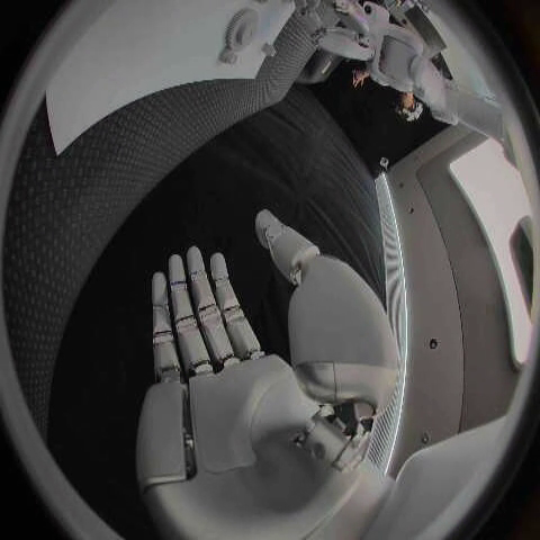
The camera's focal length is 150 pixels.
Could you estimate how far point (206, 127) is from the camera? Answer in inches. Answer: 10.0 inches
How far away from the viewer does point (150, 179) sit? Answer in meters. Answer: 0.194 meters
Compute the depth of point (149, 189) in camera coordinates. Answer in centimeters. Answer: 20.6 centimeters
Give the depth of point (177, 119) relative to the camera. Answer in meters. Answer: 0.165 meters
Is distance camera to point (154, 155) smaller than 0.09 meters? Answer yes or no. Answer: No
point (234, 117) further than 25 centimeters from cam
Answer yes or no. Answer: Yes
